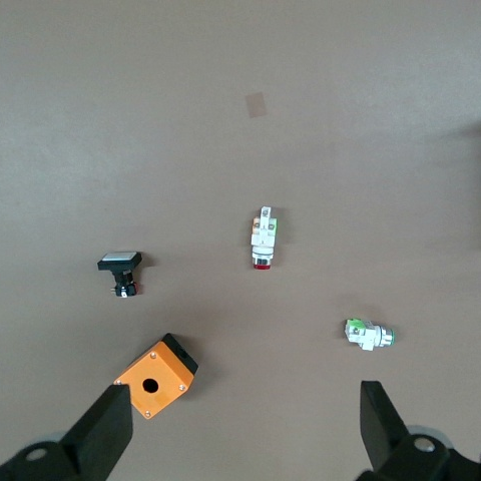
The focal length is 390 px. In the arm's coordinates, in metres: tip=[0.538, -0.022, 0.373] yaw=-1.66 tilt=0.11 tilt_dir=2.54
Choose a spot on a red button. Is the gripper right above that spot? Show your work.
Red button: pixel (264, 239)
Going straight down, the gripper lands at: (279, 239)
Gap right in the image ≈ -0.020 m
Gap up in the image ≈ 0.006 m
Image right, in the arm's axes = (cos(yaw), sin(yaw)) = (cos(-1.66), sin(-1.66)) = (-0.089, -0.996)
Image up, in the arm's axes = (-sin(yaw), cos(yaw)) = (0.996, -0.089)
Move = gap right * image right + gap up * image up = -0.020 * (-0.089, -0.996) + 0.006 * (0.996, -0.089) = (0.008, 0.019) m
Goal = tip + move = (0.538, -0.022) + (0.008, 0.019) = (0.546, -0.003) m
Length of the move = sqrt(0.008^2 + 0.019^2) = 0.021 m
Lined up (within 0.02 m)? 0.021 >= 0.02, so no
